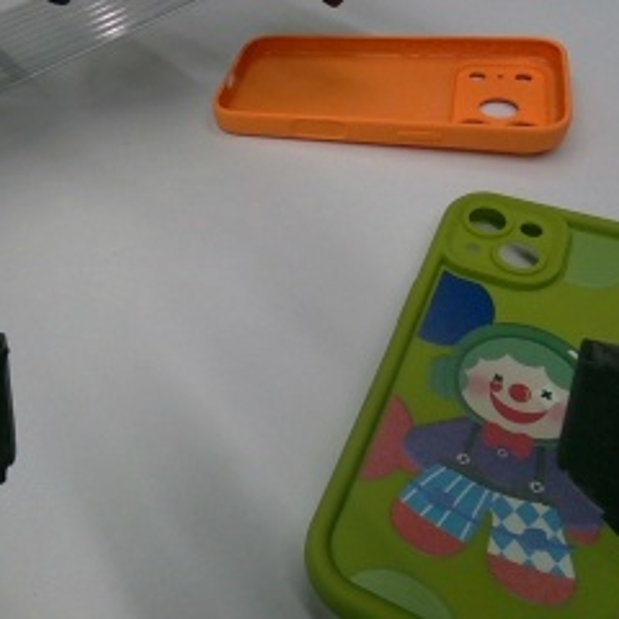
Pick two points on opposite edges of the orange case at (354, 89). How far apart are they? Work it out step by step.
Actual size ≈ 15.5 cm
Endpoints: (226, 84), (569, 98)
Size in the image = √((569 - 226)² + (98 - 84)²) = 343 px
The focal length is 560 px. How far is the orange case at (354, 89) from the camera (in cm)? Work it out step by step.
Depth = focal length × actual size / size in the image = 560 × 15.5 / 343 = 25.3 cm
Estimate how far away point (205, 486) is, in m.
0.163
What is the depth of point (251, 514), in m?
0.156
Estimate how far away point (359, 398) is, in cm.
17.4
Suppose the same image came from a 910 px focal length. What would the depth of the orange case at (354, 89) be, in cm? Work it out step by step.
Depth = focal length × actual size / size in the image = 910 × 15.5 / 343 = 41.1 cm
